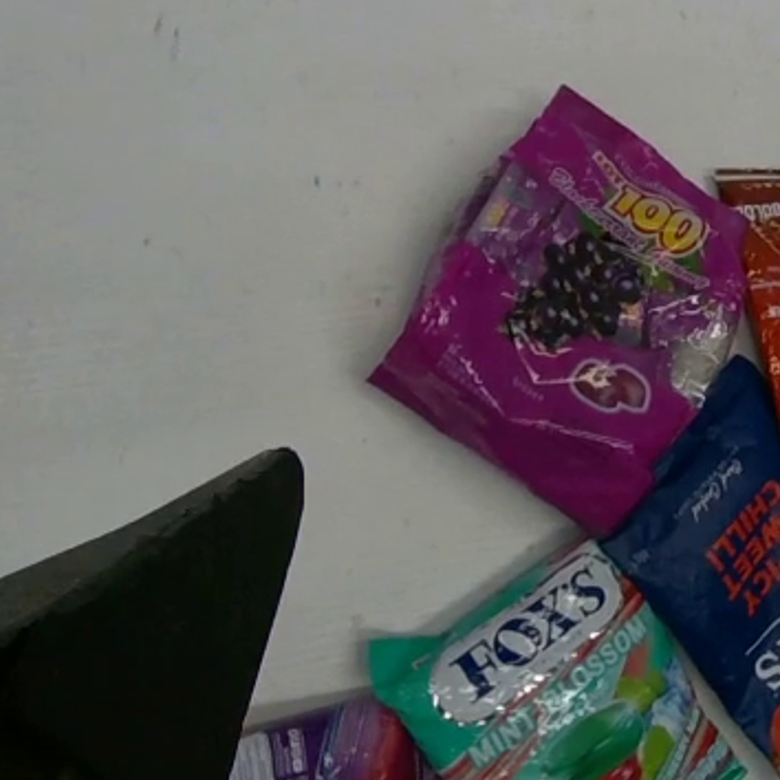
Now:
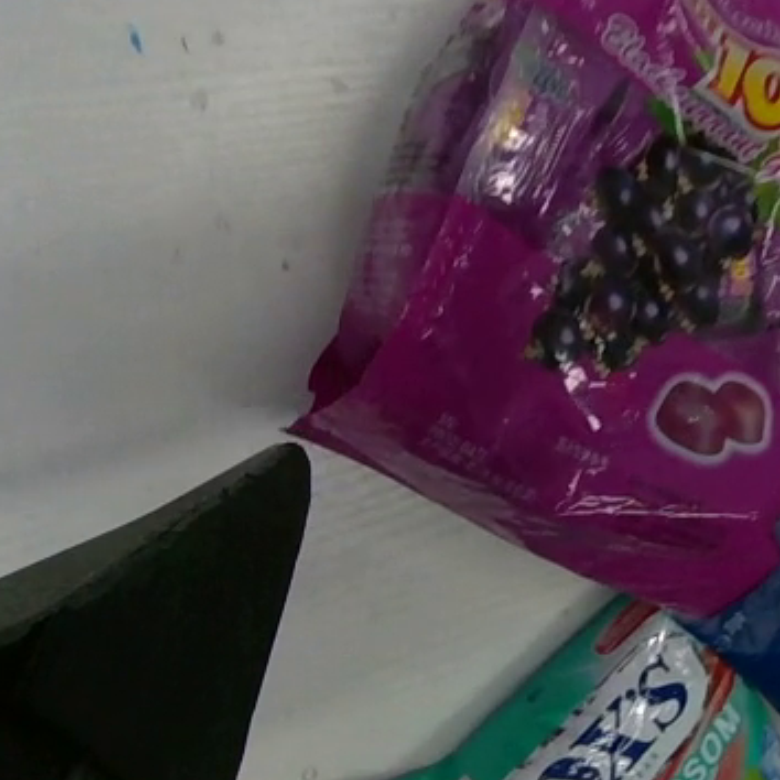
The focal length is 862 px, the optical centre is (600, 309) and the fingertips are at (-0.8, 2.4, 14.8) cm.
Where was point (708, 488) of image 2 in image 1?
[604, 425]
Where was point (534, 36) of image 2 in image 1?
[512, 175]
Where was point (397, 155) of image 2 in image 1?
[441, 236]
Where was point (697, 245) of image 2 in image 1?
[604, 292]
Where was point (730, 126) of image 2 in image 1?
[624, 230]
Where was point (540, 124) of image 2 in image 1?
[513, 217]
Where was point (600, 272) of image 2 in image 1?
[543, 295]
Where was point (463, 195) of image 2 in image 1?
[469, 242]
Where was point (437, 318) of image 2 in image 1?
[451, 301]
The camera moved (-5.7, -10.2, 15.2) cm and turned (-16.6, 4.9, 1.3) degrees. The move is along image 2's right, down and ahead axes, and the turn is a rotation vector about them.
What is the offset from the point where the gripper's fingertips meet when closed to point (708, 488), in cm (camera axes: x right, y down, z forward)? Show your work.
Same point in image 1: (604, 425)
Lens distortion: small
With the camera's turn undone = (604, 425) rotated by (16.6, -4.9, -1.3) degrees = (529, 174)
Shift in y = 174 - 488 = -314 px
Pixels from centre = 174 - 309 = -135 px
Depth = (focal length * move down - pixels from centre * move ahead) / shift = (862 * (-10.2) - (-135) * 15.2) / (-314) = (-8792.4 - (-2052)) / (-314) = -6740.4 / (-314) = 21.5 cm
Right of the camera = (x - centre x) * depth / focal length = (708 - 600) * 21.5 / 862 = 2.7 cm
Down from the camera = (y - centre y) * depth / focal length = (488 - 309) * 21.5 / 862 = 4.5 cm
Offset = (right, down, depth) - fingertips = (2.7, 4.5, 21.5) - (-0.8, 2.4, 14.8) = (3.5, 2.1, 6.7) cm
Between the fingers? no
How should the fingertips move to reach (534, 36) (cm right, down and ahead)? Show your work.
Same point in image 1: (512, 175)
Lens distortion: small
With the camera's turn undone = (512, 175) rotated by (16.6, -4.9, -1.3) degrees = (418, -102)
Shift in y = -102 - 36 = -138 px
Pixels from centre = -102 - 309 = -411 px
Depth = (focal length * move down - pixels from centre * move ahead) / shift = (862 * (-10.2) - (-411) * 15.2) / (-138) = (-8792.4 - (-6247.2)) / (-138) = -2545.2 / (-138) = 18.4 cm
Right of the camera = (x - centre x) * depth / focal length = (534 - 600) * 18.4 / 862 = -1.4 cm
Down from the camera = (y - centre y) * depth / focal length = (36 - 309) * 18.4 / 862 = -5.8 cm
Offset = (right, down, depth) - fingertips = (-1.4, -5.8, 18.4) - (-0.8, 2.4, 14.8) = (-0.6, -8.2, 3.6) cm
Between the fingers? no
